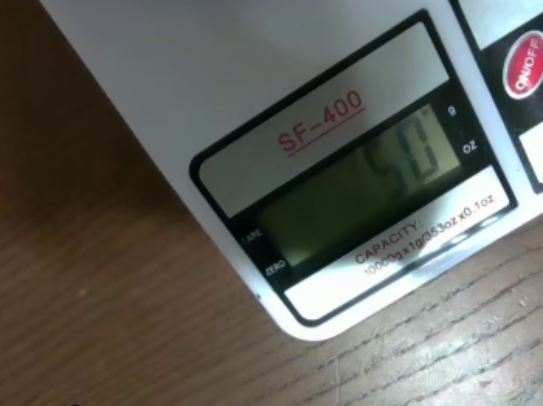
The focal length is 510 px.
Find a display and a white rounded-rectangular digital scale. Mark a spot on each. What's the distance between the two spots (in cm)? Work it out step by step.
Display: at (390, 172), depth: about 13.0 cm
White rounded-rectangular digital scale: at (368, 120), depth: about 12.4 cm
Difference in the image plane: about 1.3 cm
Depth difference = 13.0 - 12.4 = 0.6 cm
Distance = sqrt(difference in the image plane^2 + depth difference^2) = sqrt(1.3^2 + 0.6^2) = 1.4 cm
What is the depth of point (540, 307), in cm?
16.3
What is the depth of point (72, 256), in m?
0.150
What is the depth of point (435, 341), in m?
0.164
